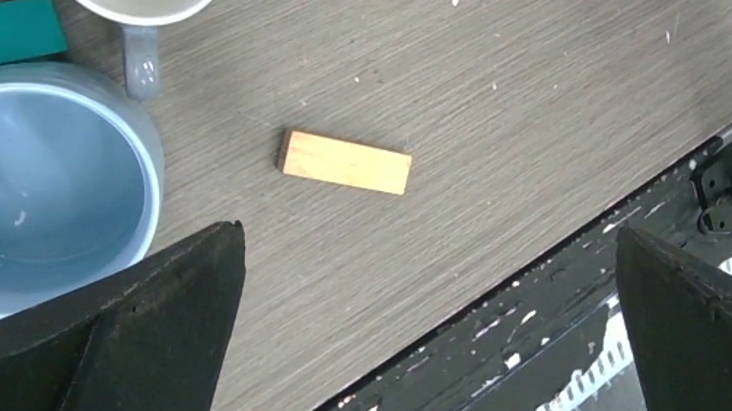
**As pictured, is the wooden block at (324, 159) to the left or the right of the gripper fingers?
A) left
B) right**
A

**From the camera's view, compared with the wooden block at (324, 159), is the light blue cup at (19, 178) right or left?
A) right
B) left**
B

